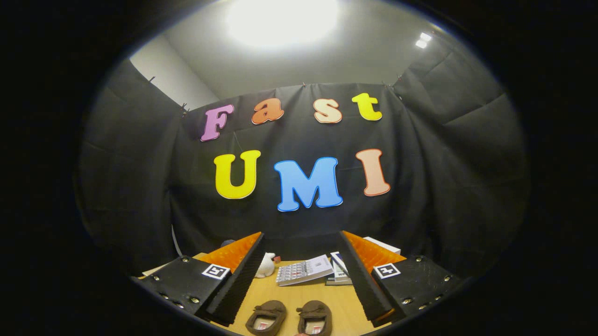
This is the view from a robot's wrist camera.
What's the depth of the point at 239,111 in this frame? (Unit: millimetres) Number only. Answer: 957
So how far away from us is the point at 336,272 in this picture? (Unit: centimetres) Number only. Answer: 45.9
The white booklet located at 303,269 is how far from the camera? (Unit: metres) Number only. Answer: 0.513
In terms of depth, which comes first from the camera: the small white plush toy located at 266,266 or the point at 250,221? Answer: small white plush toy located at 266,266
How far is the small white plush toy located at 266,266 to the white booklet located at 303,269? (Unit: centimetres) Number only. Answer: 16.7
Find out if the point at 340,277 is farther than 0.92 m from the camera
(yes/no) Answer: no
